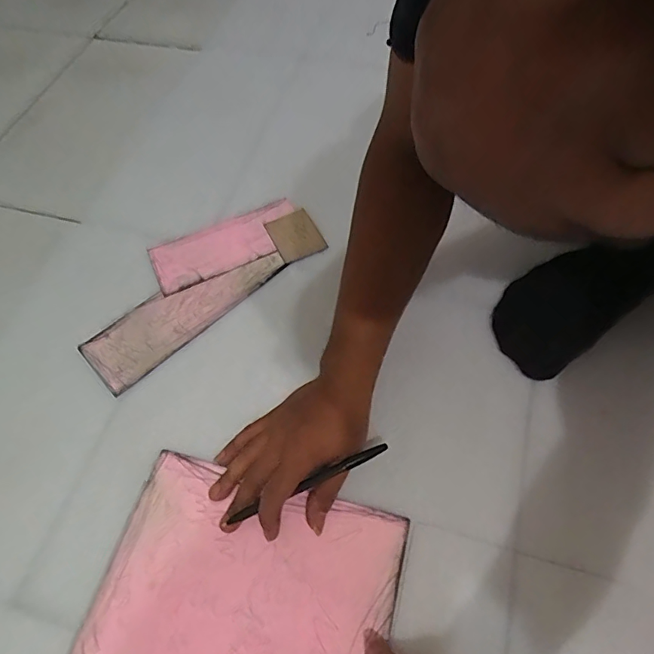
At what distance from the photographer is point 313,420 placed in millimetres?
416

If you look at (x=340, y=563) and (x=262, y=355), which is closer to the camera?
(x=340, y=563)

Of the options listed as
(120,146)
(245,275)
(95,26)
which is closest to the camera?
(245,275)

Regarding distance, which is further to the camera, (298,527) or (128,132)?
(128,132)

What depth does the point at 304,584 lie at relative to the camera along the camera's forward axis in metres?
0.398

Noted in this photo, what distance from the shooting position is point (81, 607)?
0.397 metres

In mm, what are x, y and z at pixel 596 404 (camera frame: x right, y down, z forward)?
(260, 75, 459)

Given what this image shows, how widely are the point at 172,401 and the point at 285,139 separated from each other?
40.2cm

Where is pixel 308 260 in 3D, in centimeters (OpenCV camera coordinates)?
(-2.2, -8.0, 56.9)

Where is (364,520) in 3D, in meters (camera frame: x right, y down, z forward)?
(0.033, 0.170, 0.419)

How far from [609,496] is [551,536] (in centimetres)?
6.6

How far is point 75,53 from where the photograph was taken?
0.821m

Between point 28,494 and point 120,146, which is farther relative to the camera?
point 120,146

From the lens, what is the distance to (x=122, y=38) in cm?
86.0

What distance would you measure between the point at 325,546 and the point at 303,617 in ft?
0.182

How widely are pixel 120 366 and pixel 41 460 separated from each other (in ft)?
0.370

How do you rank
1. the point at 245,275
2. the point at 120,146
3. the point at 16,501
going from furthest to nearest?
the point at 120,146, the point at 245,275, the point at 16,501

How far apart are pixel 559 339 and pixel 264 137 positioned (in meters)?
0.471

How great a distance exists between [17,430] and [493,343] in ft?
1.606

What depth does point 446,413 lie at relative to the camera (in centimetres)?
46.4

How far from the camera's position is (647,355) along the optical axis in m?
0.474

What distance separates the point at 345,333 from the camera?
436 millimetres

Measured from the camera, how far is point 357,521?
419mm
